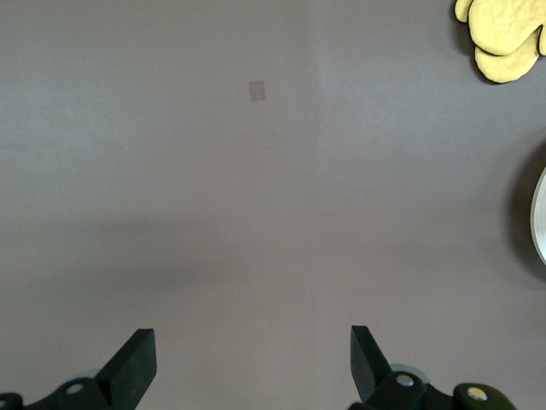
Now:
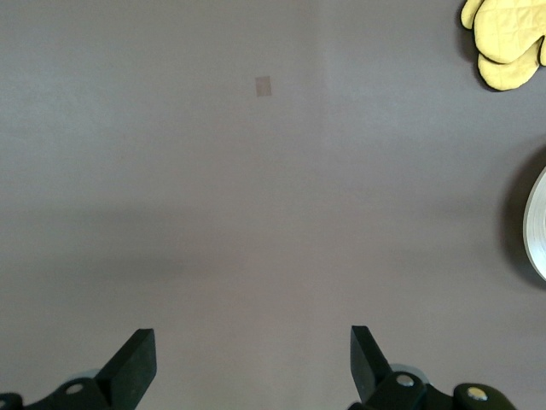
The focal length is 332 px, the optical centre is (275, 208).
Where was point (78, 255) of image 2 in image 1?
[81, 267]
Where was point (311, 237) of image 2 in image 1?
[312, 240]
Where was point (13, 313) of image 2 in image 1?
[19, 326]
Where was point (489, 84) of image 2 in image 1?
[487, 77]
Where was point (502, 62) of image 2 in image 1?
[499, 54]
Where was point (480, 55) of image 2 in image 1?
[477, 48]
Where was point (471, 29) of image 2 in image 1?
[466, 22]
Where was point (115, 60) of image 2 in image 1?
[109, 72]
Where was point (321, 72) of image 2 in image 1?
[314, 73]
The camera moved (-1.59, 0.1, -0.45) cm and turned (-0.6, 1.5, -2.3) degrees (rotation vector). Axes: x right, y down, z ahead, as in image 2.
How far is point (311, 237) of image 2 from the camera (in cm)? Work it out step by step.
Same point in image 1: (312, 240)
Lens distortion: small
Without the rotation = (312, 240) rotated by (0.6, -1.5, 2.3) degrees = (302, 238)
Shift in x = 302 - 311 = -9 px, too small to triangulate
Estimated depth: about 56.9 cm
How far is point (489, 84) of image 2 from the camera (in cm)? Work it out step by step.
Same point in image 1: (487, 77)
Lens distortion: small
Without the rotation = (487, 77) rotated by (0.6, -1.5, 2.3) degrees = (481, 84)
Shift in x = 481 - 489 = -8 px, too small to triangulate
Estimated depth: about 53.5 cm
